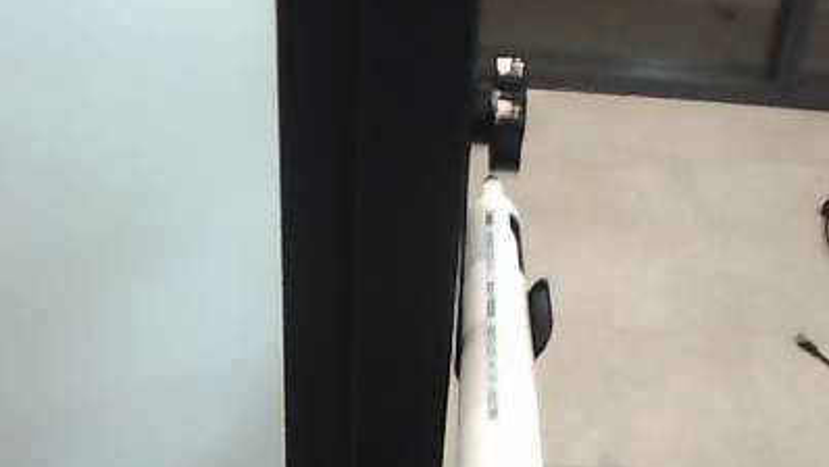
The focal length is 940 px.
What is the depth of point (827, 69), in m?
2.26
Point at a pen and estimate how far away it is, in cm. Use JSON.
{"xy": [500, 378], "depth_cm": 17.5}
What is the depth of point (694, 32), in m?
2.23
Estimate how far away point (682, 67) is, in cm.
226.7
